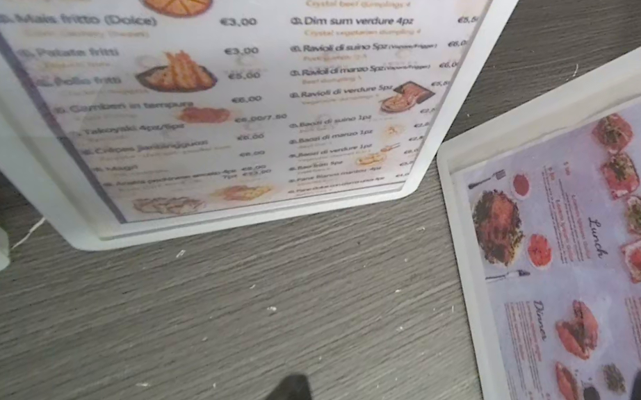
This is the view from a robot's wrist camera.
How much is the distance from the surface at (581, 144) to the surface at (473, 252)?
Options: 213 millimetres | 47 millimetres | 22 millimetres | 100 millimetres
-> 100 millimetres
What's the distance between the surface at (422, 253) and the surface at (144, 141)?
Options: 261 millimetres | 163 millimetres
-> 163 millimetres
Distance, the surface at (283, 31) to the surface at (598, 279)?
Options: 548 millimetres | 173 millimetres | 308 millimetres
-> 173 millimetres
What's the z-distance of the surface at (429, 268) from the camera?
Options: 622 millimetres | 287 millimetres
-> 287 millimetres
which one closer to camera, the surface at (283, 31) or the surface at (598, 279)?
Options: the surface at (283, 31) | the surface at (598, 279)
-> the surface at (283, 31)
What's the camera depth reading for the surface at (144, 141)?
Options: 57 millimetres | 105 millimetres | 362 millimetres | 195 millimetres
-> 195 millimetres
